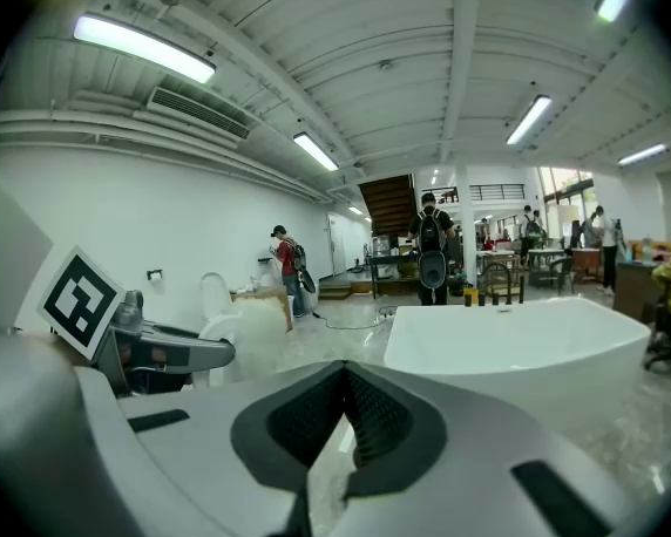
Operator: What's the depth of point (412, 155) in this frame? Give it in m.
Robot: Its depth is about 3.03 m.
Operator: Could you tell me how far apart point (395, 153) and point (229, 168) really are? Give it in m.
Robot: Roughly 2.92 m in a straight line.
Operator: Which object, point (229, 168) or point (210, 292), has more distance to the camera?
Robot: The more distant is point (229, 168).
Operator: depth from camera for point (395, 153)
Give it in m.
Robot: Approximately 2.98 m.
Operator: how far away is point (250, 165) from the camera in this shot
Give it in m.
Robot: I'd estimate 2.39 m.
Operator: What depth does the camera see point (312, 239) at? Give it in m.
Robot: Close to 4.46 m.
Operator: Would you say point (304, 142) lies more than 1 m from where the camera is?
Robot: Yes
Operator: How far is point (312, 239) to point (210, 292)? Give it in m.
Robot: Roughly 2.94 m.
